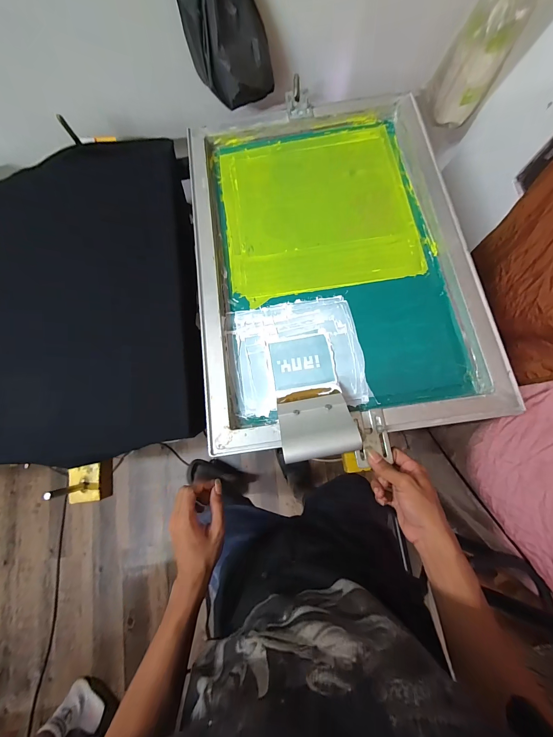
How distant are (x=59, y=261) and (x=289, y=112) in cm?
63.7

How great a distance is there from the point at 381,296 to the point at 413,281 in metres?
0.06

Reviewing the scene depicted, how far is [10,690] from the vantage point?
1.17 meters

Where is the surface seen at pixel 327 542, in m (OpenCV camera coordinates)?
(0.081, 0.277, 0.457)

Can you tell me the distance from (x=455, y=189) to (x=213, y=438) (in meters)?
0.97

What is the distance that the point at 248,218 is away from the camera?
562mm

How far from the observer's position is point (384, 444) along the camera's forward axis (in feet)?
1.35

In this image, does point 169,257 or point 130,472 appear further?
point 130,472

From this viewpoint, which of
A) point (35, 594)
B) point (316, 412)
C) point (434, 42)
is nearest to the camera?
point (316, 412)

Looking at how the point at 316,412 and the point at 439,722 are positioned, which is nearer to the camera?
the point at 439,722

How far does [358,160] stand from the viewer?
579 mm

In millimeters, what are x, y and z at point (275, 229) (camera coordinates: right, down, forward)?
(-1, -267, 553)

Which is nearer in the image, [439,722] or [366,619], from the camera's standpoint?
[439,722]

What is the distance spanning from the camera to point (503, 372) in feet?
1.42

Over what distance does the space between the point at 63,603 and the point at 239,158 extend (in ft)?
5.84

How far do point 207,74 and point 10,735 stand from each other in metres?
2.27

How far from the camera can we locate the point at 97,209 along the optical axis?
75.8 centimetres

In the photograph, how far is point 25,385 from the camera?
2.144 feet

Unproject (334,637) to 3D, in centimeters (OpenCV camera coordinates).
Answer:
(5.0, 23.5, 25.1)

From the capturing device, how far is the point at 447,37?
0.62 metres

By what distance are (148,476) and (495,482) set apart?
125.7cm

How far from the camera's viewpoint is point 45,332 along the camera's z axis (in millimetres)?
699

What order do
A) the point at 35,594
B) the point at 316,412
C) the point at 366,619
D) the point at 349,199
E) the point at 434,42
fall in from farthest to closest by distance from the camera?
the point at 35,594 > the point at 434,42 > the point at 349,199 > the point at 316,412 > the point at 366,619
